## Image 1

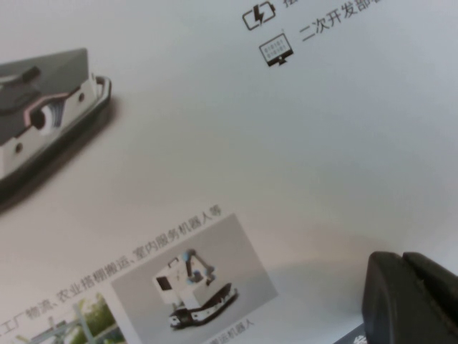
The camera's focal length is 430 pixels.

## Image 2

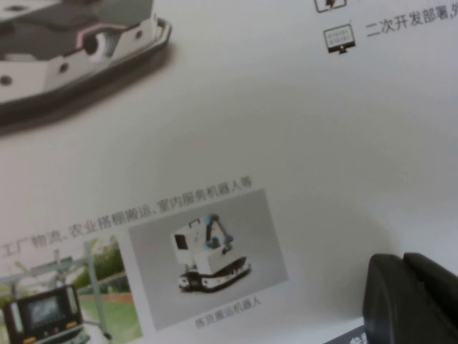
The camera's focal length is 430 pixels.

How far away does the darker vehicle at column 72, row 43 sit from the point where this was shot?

Along the camera's viewing axis, the darker vehicle at column 72, row 43 is 4.3in out.

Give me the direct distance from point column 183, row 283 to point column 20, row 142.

The direct distance between point column 183, row 283 and point column 20, row 142 works out to 2.1in.

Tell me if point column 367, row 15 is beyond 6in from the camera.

no

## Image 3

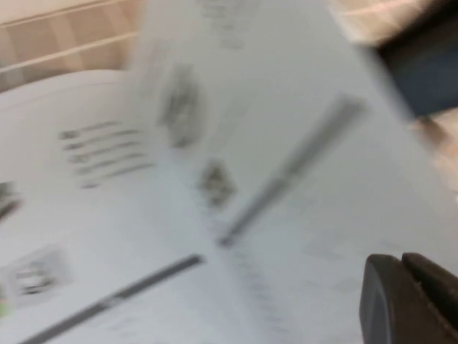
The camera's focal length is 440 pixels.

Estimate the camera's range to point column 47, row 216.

From the viewpoint of this photo, point column 47, row 216 is 12.3in away.

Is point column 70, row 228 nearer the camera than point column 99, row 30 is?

yes

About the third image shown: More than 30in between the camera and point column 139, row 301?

no

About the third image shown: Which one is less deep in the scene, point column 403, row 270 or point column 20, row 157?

Between point column 20, row 157 and point column 403, row 270, the nearer to the camera turns out to be point column 403, row 270.

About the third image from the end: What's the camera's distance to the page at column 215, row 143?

The distance between the lens and the page at column 215, row 143 is 4.8in.

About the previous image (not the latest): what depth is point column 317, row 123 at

Seen from the camera, point column 317, row 123 lies at a depth of 4.8in.

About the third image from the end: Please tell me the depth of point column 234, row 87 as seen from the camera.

From the lens, point column 234, row 87 is about 4.9in away.

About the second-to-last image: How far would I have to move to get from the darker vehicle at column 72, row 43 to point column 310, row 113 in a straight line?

The distance from the darker vehicle at column 72, row 43 to point column 310, row 113 is 2.6in.

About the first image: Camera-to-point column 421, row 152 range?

Looking through the camera, point column 421, row 152 is about 5.0in away.

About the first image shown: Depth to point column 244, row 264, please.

The camera sees point column 244, row 264 at a depth of 4.7in.

